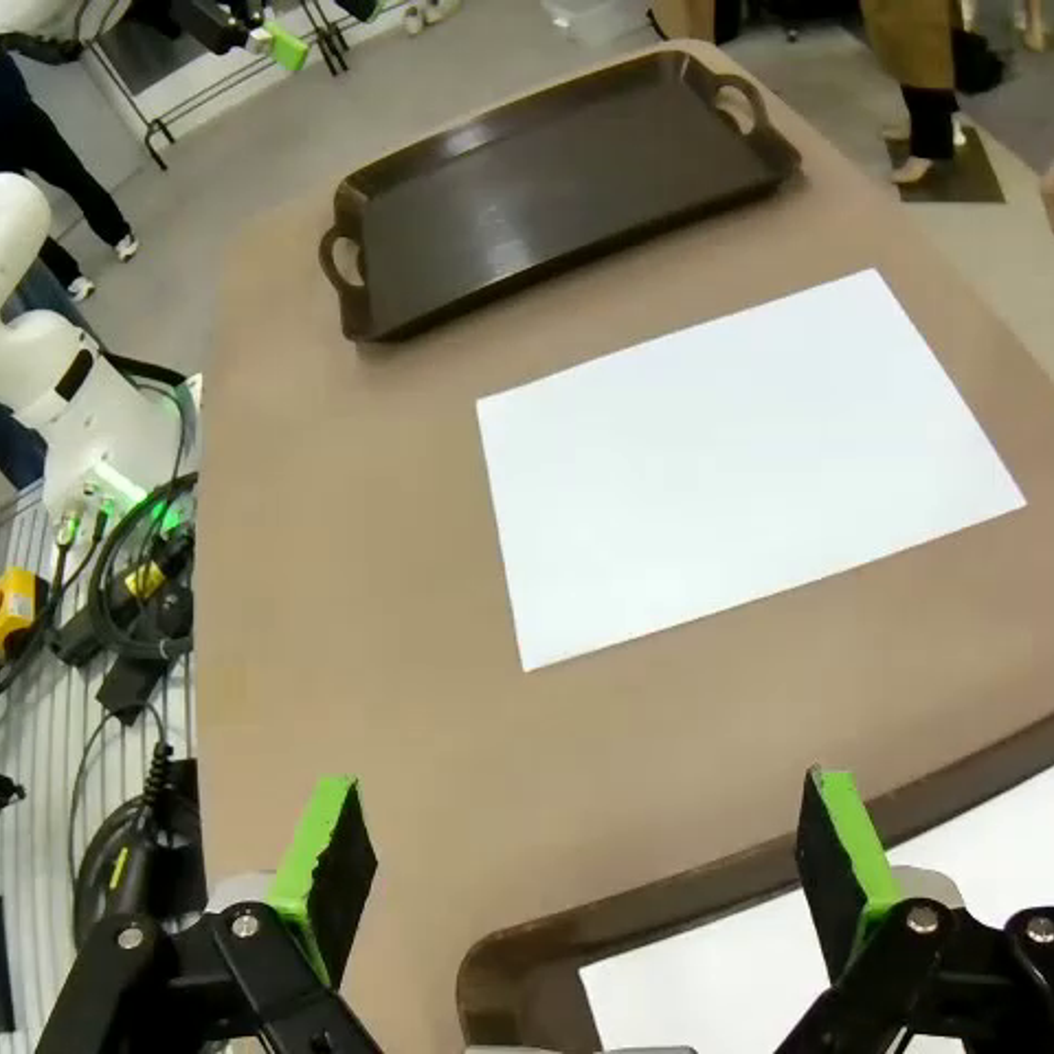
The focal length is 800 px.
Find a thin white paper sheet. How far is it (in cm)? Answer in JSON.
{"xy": [686, 477], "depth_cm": 47.2}
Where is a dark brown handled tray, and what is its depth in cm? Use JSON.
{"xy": [519, 978], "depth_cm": 34.4}
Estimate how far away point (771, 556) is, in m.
0.430
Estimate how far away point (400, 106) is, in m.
3.020
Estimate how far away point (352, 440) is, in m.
0.572
